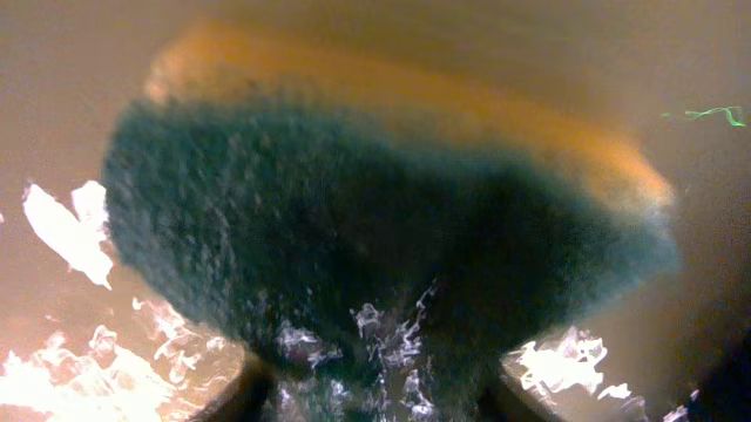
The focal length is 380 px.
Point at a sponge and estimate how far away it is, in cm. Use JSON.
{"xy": [379, 229], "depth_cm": 7.6}
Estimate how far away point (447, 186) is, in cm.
7.5
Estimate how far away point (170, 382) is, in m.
0.10
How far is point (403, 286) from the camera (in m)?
0.08
